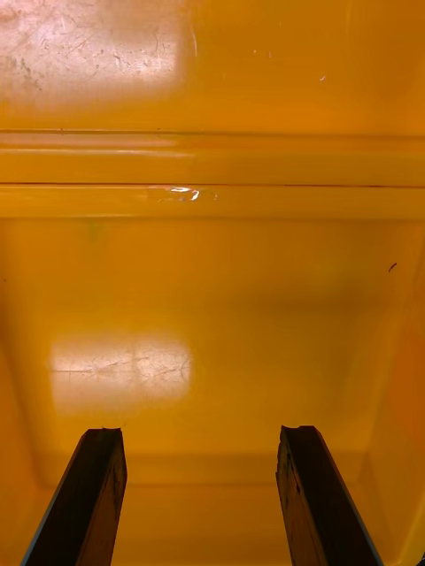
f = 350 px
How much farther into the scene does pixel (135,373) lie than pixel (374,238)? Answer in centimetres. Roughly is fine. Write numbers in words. Four centimetres
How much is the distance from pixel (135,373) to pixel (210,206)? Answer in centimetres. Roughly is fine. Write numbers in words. Sixteen centimetres
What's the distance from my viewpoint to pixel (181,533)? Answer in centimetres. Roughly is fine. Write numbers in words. Thirty centimetres
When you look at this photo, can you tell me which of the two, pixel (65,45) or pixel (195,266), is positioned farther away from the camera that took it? Pixel (195,266)
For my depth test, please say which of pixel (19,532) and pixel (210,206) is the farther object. Pixel (19,532)
